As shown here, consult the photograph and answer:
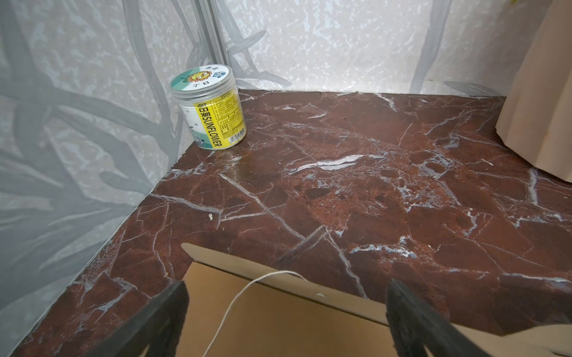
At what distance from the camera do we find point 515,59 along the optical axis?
31.6 cm

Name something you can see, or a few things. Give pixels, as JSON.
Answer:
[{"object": "upright clear jar", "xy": [211, 108]}]

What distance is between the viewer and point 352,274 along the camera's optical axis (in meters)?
0.168

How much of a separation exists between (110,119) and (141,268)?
0.190 m

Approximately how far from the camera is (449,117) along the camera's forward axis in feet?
0.967

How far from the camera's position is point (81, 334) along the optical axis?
0.158 m

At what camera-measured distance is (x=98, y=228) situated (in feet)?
0.854

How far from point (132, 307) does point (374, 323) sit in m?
0.193

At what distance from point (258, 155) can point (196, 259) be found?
0.147 metres

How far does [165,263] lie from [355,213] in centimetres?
19.1

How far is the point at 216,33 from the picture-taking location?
15.24 inches

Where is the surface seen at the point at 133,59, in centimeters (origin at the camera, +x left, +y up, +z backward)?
(21.0, 15.4, -27.8)

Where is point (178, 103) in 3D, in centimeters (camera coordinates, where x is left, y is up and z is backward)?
(13.4, 8.8, -25.4)

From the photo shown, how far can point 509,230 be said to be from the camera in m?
0.179

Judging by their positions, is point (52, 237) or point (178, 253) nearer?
point (178, 253)

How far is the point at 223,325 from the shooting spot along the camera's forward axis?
0.496ft

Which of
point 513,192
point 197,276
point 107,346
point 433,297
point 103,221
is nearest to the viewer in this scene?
point 107,346

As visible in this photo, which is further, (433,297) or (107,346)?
(433,297)
